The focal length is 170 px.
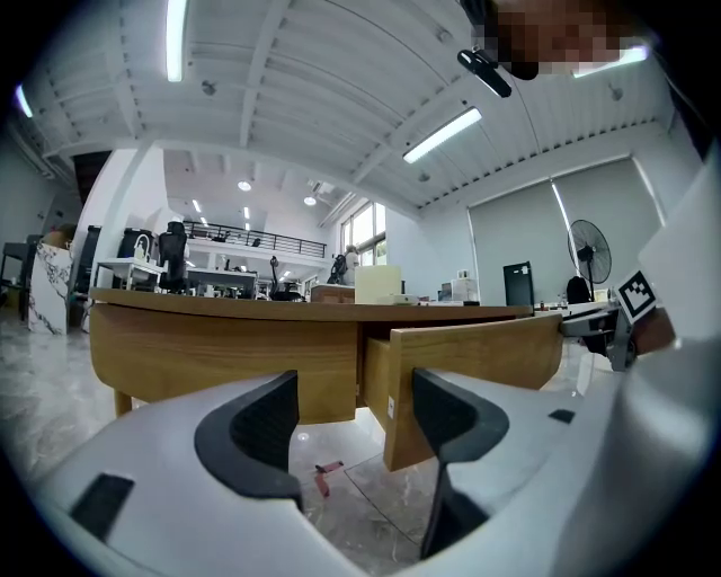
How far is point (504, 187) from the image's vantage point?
2.344 meters

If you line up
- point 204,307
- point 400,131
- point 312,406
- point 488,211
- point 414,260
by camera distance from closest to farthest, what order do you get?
point 204,307, point 312,406, point 400,131, point 488,211, point 414,260

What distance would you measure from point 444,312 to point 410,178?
3598 millimetres

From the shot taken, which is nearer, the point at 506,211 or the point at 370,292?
the point at 370,292

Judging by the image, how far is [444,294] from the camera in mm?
2777

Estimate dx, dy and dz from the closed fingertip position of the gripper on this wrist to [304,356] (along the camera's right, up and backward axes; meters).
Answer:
(-0.063, -0.016, -0.050)

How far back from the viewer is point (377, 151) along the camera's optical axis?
7.342ft

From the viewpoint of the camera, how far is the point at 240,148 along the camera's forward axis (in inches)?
69.79

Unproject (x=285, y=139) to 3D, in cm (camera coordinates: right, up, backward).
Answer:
(-113.5, 227.8, -199.5)

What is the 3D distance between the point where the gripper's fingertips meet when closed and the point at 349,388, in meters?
0.088

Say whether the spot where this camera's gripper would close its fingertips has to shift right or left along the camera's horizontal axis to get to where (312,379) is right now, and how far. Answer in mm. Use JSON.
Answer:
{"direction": "left", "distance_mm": 57}

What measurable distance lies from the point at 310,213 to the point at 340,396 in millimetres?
6396

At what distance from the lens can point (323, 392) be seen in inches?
6.44

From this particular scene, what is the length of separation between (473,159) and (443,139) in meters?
1.101

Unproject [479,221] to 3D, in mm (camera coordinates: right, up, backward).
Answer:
(2434, 1350, -2928)

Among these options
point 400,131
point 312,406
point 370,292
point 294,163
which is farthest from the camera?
point 294,163

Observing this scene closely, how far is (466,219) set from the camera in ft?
9.909

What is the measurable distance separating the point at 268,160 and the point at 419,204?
3.347 metres

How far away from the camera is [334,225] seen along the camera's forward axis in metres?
6.250

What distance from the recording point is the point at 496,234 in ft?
8.741

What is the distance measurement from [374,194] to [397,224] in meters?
1.732

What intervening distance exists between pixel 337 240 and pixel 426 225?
3.461 m

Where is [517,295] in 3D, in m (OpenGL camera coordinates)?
(2.156, -0.113, -1.837)

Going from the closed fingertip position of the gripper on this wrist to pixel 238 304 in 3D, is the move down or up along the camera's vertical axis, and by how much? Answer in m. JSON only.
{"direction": "up", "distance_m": 0.038}

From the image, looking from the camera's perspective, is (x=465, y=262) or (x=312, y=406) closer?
(x=312, y=406)

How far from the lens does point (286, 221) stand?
528.0 centimetres

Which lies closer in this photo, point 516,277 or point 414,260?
point 516,277
